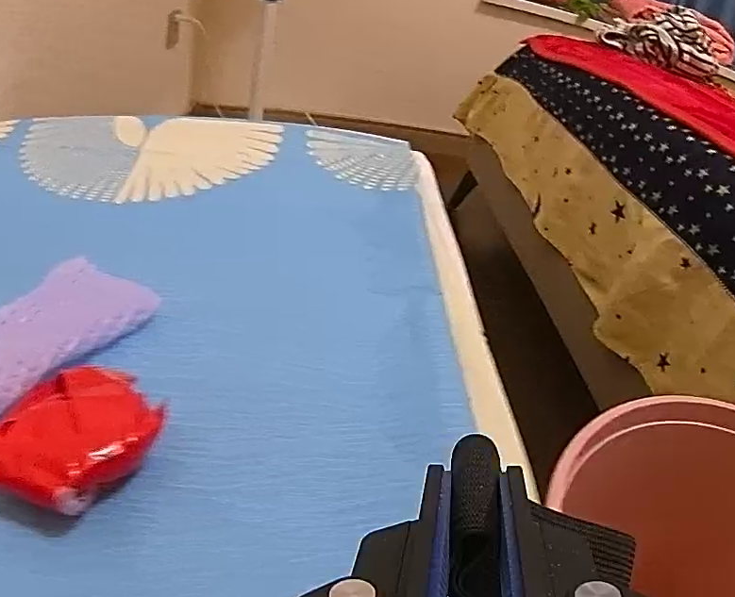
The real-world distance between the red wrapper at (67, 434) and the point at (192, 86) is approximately 147 cm.
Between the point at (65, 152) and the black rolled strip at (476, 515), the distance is 52 cm.
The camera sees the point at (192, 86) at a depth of 148 cm.
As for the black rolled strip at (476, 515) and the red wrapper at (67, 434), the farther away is the red wrapper.
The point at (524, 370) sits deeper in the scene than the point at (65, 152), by 44 cm.
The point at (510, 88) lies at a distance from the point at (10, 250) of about 94 cm.
